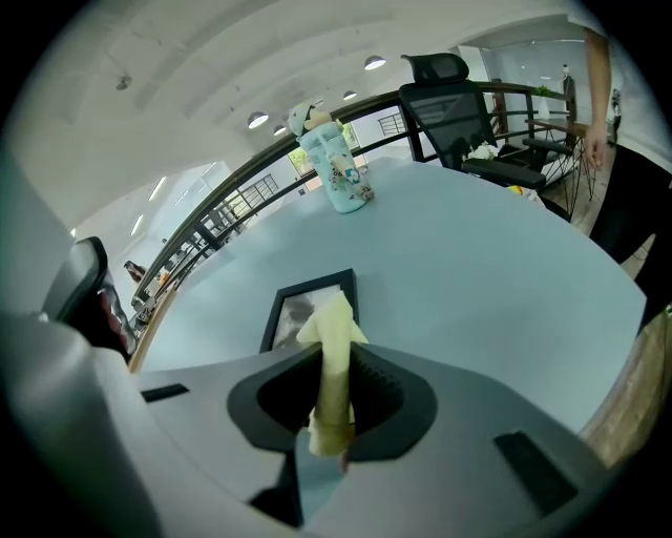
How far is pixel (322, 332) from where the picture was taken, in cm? 9.6 cm
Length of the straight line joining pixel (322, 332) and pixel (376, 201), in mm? 293 mm
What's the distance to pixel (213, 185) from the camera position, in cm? 394.5 cm
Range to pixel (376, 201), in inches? 12.2 in
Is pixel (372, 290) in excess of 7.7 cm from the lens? yep
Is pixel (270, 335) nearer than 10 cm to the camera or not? nope
